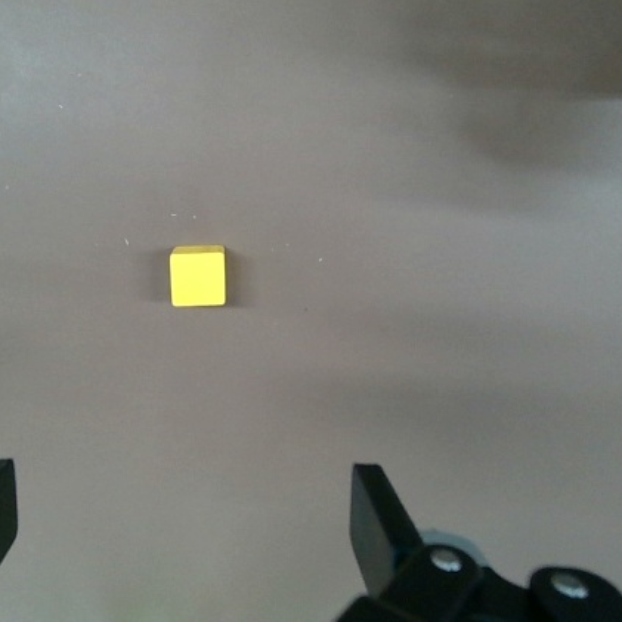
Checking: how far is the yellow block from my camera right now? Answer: I'd estimate 517 mm.
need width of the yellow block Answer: Somewhere near 50 mm.
